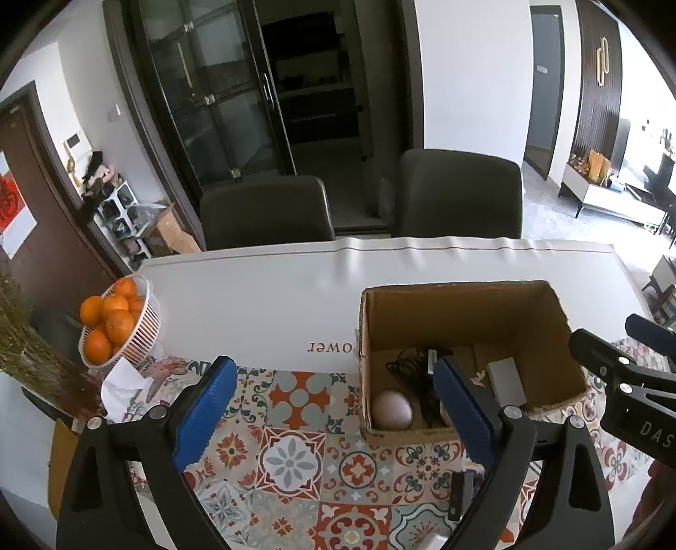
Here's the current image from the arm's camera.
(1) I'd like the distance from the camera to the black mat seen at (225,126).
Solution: Not visible
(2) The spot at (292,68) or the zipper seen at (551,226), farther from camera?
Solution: No zipper visible
(3) Estimate the camera's range to the spot at (429,217).
Solution: 26.2 inches
(4) Locate the patterned tile mat with one point.
Solution: (295,456)
